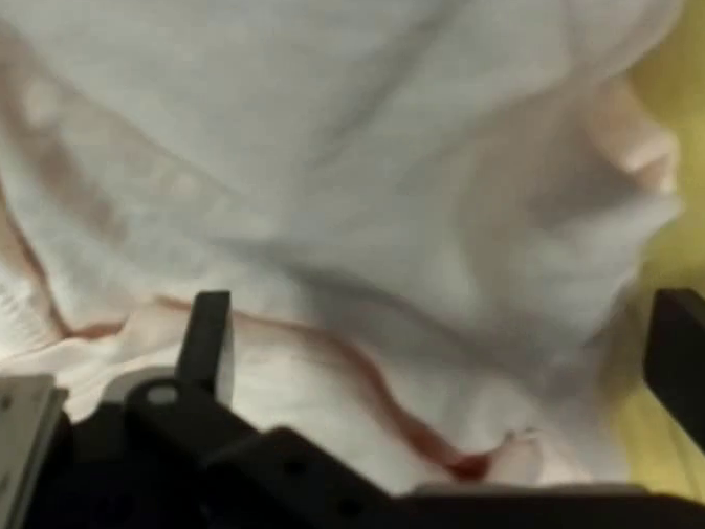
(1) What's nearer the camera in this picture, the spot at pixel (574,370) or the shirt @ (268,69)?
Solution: The shirt @ (268,69).
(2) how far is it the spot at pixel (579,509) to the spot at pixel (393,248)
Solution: 3.4 inches.
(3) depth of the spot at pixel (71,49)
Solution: 6.0 inches.
